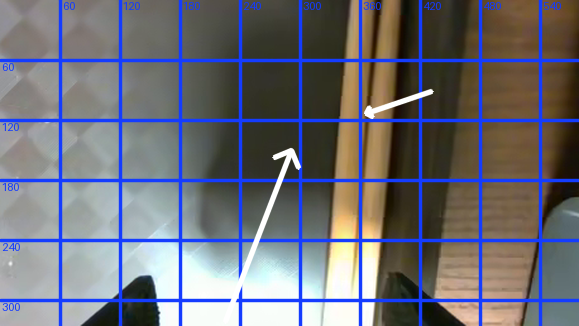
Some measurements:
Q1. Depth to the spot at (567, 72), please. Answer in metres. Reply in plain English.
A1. I'd say 0.118 m.

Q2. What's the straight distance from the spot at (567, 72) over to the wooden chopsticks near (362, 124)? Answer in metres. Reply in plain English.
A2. I'd say 0.060 m.

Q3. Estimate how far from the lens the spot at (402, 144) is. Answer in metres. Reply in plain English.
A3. Estimated at 0.121 m.

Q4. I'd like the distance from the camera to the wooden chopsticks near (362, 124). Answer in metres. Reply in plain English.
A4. 0.119 m, roughly.

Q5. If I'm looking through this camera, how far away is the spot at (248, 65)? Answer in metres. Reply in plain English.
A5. Somewhere near 0.120 m.

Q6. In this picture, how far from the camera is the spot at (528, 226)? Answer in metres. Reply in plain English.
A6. Roughly 0.124 m from the viewpoint.

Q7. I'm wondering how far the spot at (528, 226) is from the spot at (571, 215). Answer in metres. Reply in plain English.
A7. ~0.015 m

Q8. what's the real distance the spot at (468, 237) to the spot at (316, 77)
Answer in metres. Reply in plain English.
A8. The distance is about 0.065 m.

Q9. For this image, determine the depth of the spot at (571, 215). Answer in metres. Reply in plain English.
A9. Looks like 0.110 m.

